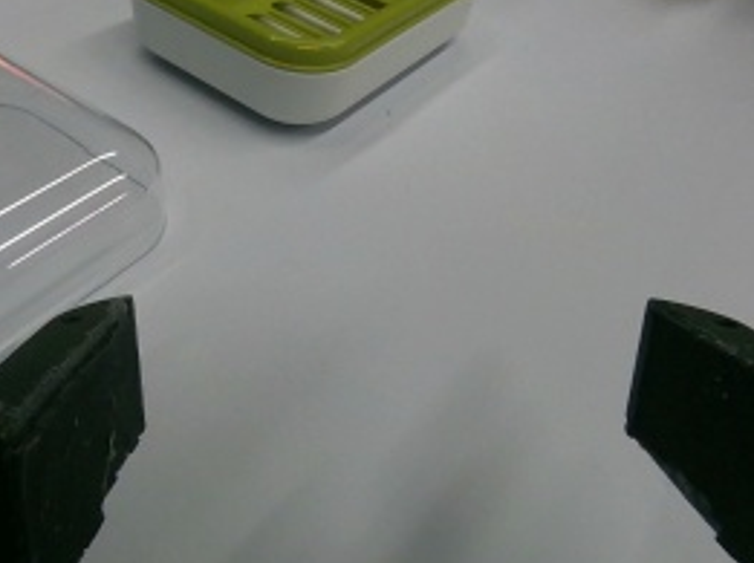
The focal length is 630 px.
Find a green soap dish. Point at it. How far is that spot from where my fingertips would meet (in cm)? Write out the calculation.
Where the fingertips would meet: at (385, 333), depth ≈ 11.4 cm
Green soap dish: at (270, 38), depth ≈ 20.5 cm
Ahead = object depth - fingertip depth = 20.5 - 11.4 = 9.1 cm
Right of the fingertips ≈ -3.0 cm
Down from the fingertips ≈ -9.0 cm
Total distance = √(ahead² + right² + down²) = √(9.1² + (-3.0)² + (-9.0)²) = 13.1 cm
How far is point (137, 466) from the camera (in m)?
0.15
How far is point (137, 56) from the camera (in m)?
0.25
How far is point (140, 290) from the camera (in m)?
0.18
